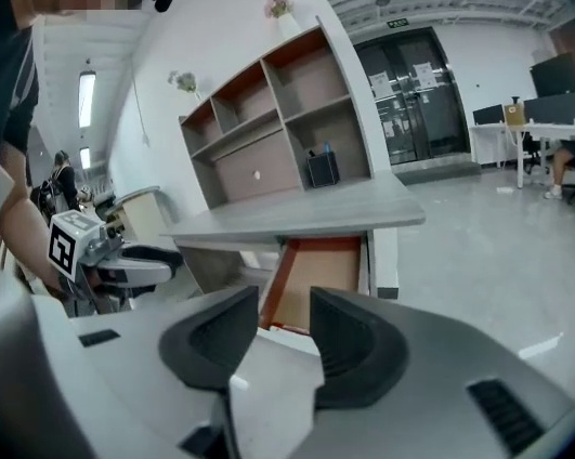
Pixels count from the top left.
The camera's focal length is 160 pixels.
[request] What depth would a depth sensor at the camera report for point <327, 303>? Measure in centimeters.
[reply] The camera is separated from point <327, 303> by 9.3 cm.
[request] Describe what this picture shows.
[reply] A gripper's fingers point towards a desk with shelves and an open compartment underneath, in a bright office with people, other desks and a glass door in the background.
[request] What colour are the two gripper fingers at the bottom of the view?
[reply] The two gripper fingers are black.
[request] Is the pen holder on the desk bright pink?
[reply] No, the pen holder on the desk is black.
